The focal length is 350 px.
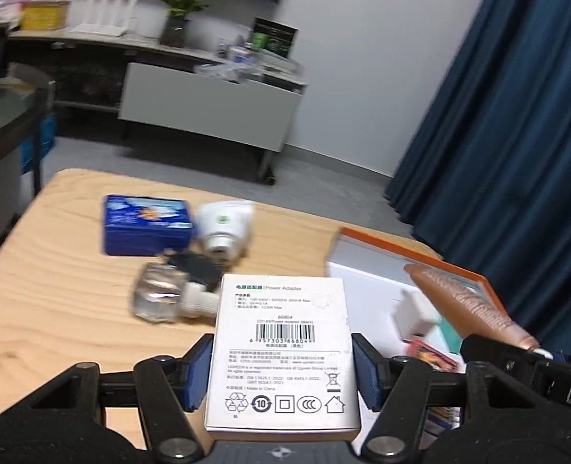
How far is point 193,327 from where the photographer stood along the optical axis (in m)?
0.27

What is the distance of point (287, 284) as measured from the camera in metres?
0.16

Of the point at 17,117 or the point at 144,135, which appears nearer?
the point at 17,117

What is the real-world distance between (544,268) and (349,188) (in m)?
1.04

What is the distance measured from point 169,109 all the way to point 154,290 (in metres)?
1.03

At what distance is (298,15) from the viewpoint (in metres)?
1.40

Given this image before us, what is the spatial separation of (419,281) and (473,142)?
1.38 meters

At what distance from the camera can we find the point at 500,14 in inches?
46.49

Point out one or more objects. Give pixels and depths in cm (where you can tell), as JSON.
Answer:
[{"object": "wooden table", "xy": [48, 317], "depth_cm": 22.1}, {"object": "white power adapter box", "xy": [282, 355], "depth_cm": 13.2}, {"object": "blue box", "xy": [148, 224], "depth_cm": 30.9}, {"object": "clear bottle", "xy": [162, 293]}]

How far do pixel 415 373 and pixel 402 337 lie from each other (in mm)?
273

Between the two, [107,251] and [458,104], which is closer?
[107,251]

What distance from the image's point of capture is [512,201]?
1.16 meters

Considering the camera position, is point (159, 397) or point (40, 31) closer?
point (159, 397)

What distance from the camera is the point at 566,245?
3.004 ft

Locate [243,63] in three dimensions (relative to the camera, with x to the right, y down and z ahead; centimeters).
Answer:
(-15.4, -63.6, 121.0)

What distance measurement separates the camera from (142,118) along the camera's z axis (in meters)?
1.12

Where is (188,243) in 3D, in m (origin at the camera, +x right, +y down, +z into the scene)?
(-0.093, 0.011, 0.329)

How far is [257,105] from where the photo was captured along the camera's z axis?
117.7 centimetres
